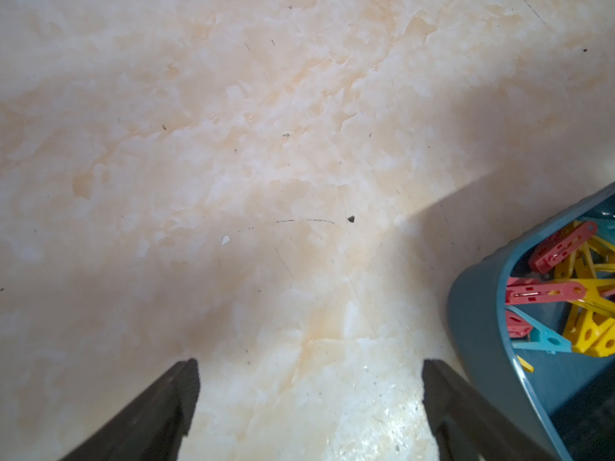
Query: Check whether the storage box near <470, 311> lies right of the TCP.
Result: Yes
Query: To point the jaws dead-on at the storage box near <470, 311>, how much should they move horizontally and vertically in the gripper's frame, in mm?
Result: Right 108 mm, down 33 mm
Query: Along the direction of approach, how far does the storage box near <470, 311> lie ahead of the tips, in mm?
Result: Approximately 64 mm
